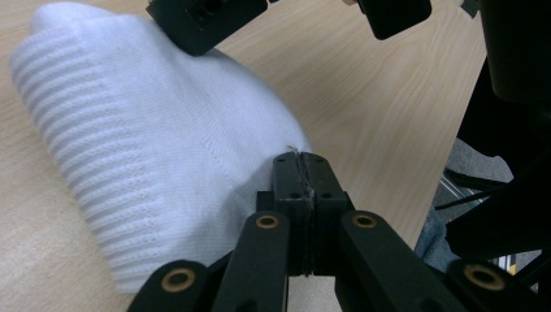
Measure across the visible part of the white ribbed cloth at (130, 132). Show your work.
Physical size ≈ 7.5 cm
Opposite edges: (60, 168), (250, 72)
Apparent size = √((250 - 60)² + (168 - 72)²) = 213 px
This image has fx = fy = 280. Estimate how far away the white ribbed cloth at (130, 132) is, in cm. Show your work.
Depth = focal length · physical size / apparent size = 280 · 7.5 / 213 = 9.9 cm
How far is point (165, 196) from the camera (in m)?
0.078
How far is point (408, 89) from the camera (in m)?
0.206
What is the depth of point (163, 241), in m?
0.075
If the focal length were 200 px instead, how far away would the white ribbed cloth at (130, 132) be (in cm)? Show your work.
Depth = focal length · physical size / apparent size = 200 · 7.5 / 213 = 7.0 cm
